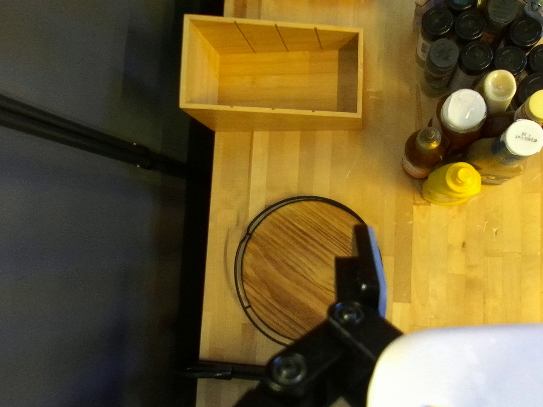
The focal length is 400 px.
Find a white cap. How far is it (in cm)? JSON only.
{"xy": [465, 106], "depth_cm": 51.1}
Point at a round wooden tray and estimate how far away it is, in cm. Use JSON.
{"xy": [299, 235], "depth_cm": 65.4}
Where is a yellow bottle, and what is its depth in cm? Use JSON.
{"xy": [452, 184], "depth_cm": 51.7}
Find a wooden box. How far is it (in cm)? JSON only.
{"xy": [271, 75], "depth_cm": 70.1}
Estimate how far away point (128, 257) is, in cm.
73.0
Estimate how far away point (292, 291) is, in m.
0.648
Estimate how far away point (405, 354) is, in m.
0.076
